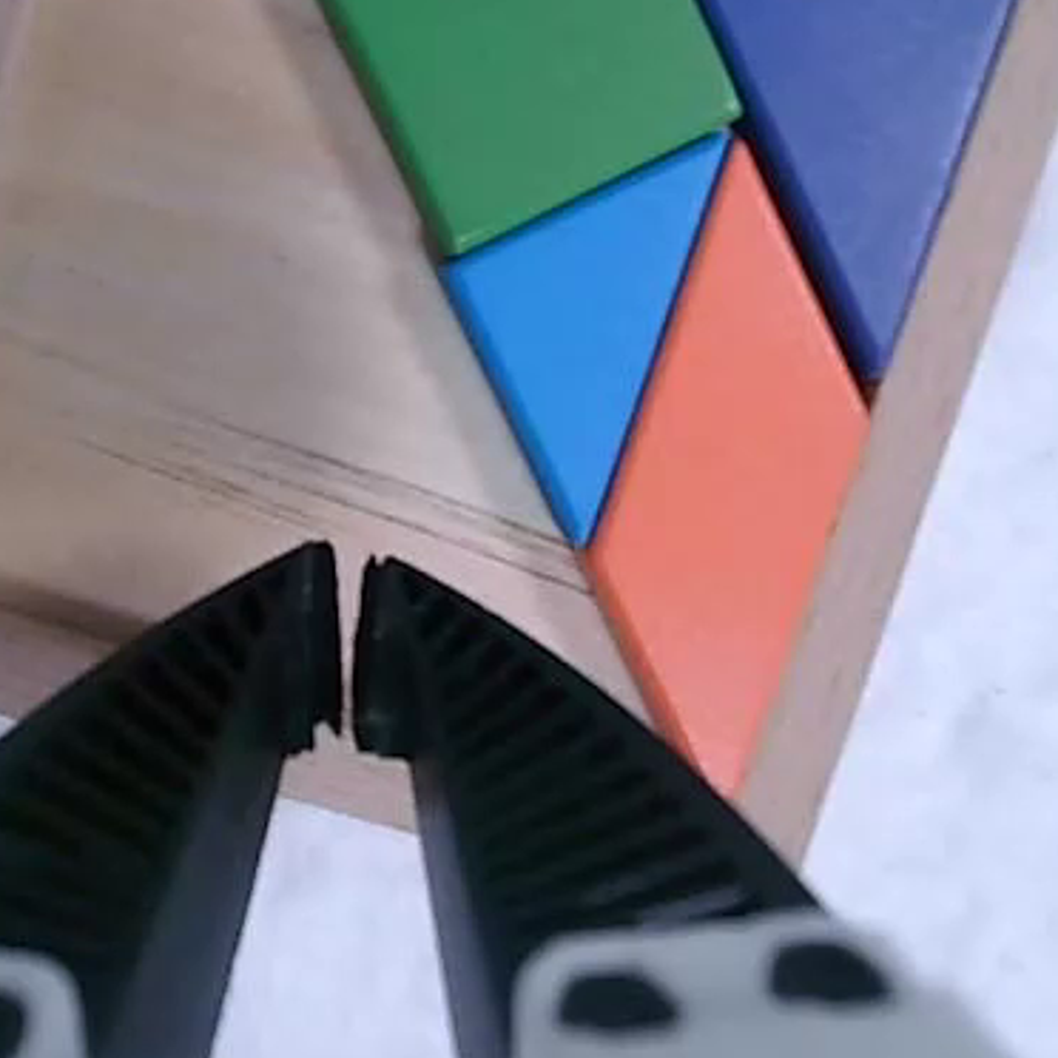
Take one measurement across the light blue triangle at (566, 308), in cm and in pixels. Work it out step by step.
Physical span: about 2.4 cm
Endpoints: (448, 267), (657, 341)
Span in pixels = sqrt((657 - 448)^2 + (341 - 267)^2) = 222 px
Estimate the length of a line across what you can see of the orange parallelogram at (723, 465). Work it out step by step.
Physical span: about 2.4 cm
Endpoints: (633, 433), (840, 506)
Span in pixels = sqrt((840 - 633)^2 + (506 - 433)^2) = 219 px
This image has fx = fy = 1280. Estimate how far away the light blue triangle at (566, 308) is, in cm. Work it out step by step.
Depth = focal length * physical span / span in pixels = 1280 * 2.4 / 222 = 13.8 cm
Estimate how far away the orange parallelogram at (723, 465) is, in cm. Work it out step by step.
Depth = focal length * physical span / span in pixels = 1280 * 2.4 / 219 = 14.0 cm
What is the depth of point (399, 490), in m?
0.143
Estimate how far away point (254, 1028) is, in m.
0.147
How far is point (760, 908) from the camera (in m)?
0.082
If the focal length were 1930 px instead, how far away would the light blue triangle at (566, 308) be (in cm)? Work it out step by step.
Depth = focal length * physical span / span in pixels = 1930 * 2.4 / 222 = 20.9 cm
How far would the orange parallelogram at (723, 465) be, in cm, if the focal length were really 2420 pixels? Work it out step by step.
Depth = focal length * physical span / span in pixels = 2420 * 2.4 / 219 = 26.5 cm
